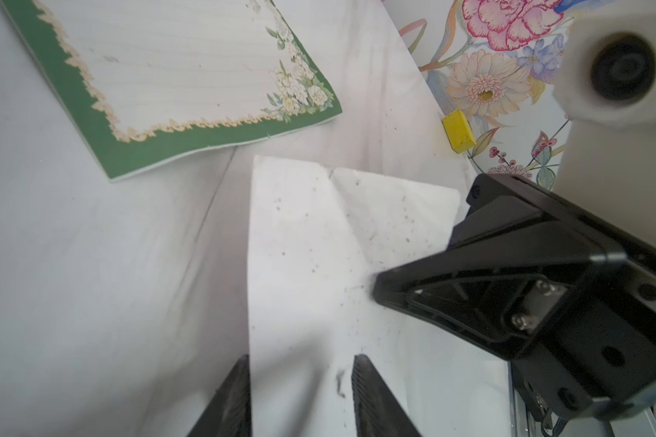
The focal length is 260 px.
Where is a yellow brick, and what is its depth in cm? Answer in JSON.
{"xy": [456, 124], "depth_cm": 44.1}
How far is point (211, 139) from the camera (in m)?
0.122
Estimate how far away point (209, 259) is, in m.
0.103
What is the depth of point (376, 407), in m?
0.070
